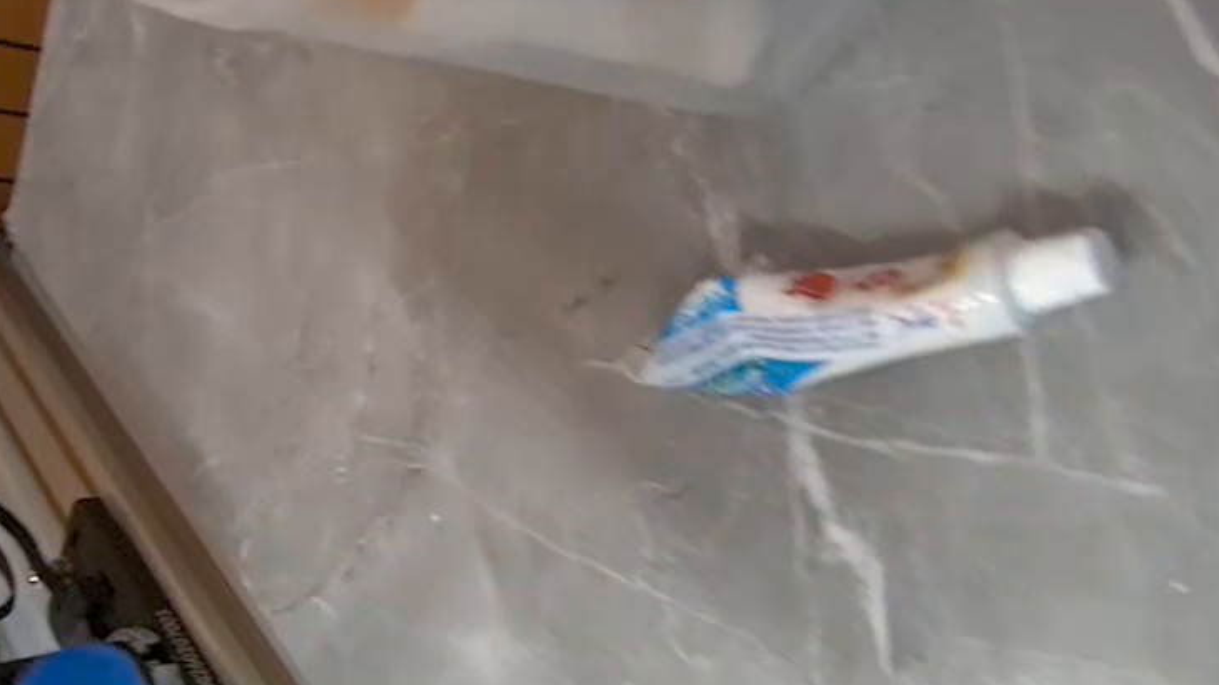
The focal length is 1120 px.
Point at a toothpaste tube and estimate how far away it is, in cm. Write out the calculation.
Pixel: (775, 328)
Edge pixels: (647, 350), (1113, 280)
Apparent size = sqrt((1113 - 647)^2 + (350 - 280)^2) = 471 px
True size ≈ 9.1 cm
Distance from the camera = focal length * true size / apparent size = 1120 * 9.1 / 471 = 21.6 cm
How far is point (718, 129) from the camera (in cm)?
26.0
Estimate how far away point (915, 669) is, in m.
0.229
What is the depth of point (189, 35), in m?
0.435
